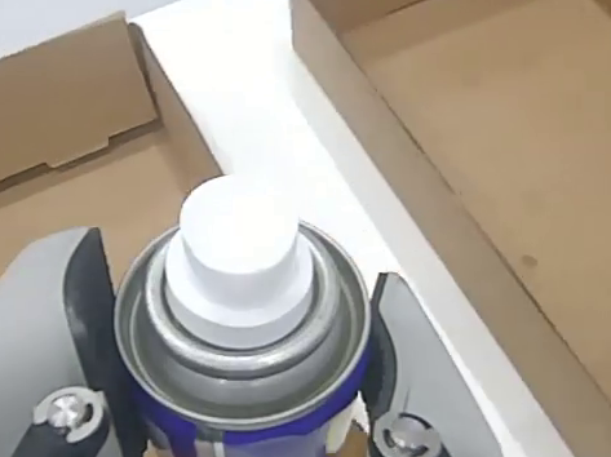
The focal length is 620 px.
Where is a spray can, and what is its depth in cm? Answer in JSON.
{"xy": [244, 311], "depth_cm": 9.4}
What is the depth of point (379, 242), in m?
0.342
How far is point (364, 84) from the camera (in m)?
0.312
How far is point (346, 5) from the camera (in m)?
0.391
